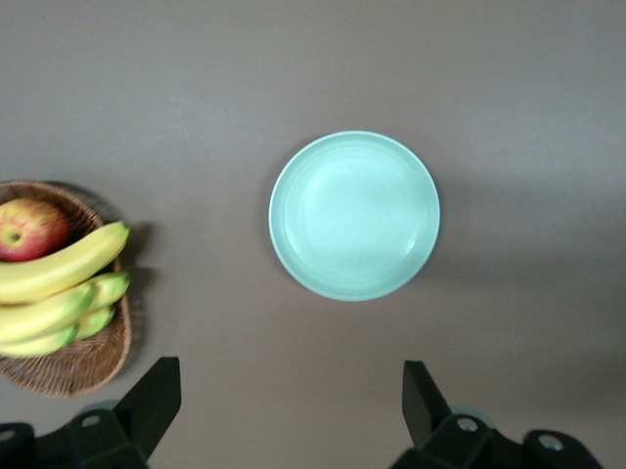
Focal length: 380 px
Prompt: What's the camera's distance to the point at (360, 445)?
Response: The depth is 532 millimeters.

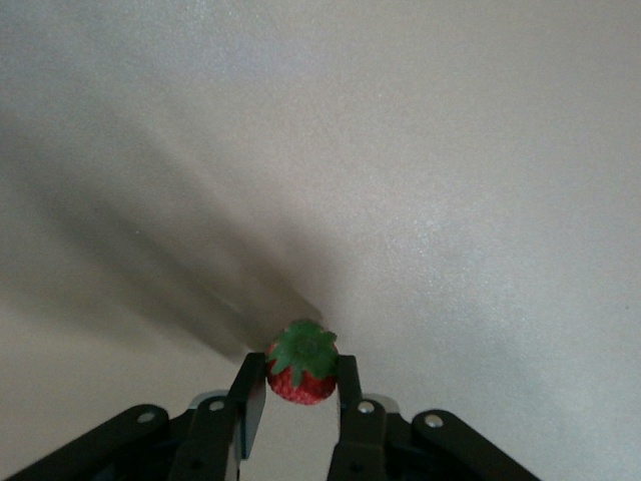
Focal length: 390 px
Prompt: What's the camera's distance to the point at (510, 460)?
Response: The depth is 95 millimeters.

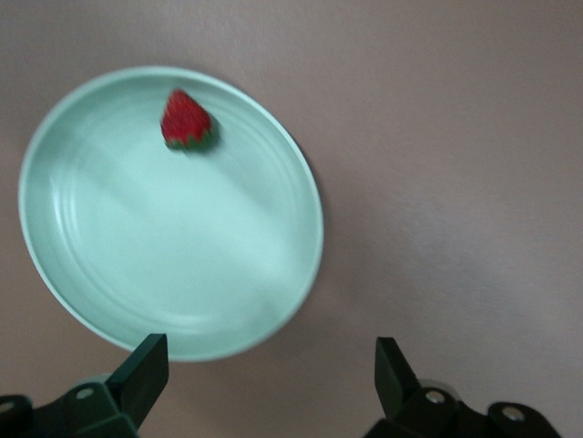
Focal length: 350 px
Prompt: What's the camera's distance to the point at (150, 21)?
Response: The depth is 219 millimeters.

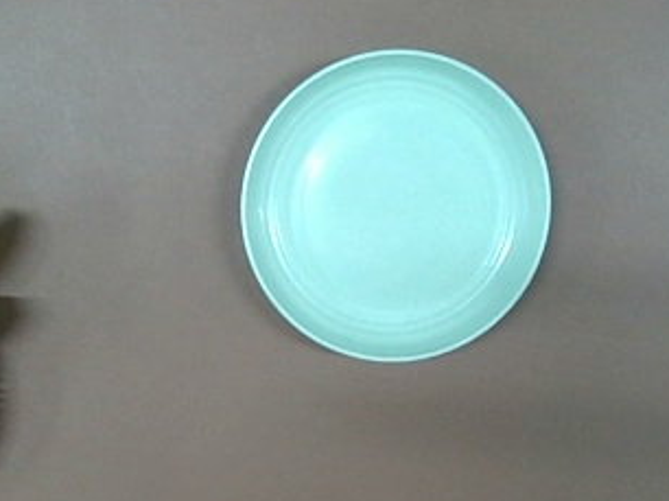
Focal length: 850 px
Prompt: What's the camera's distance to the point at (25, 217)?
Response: The depth is 572 millimeters.

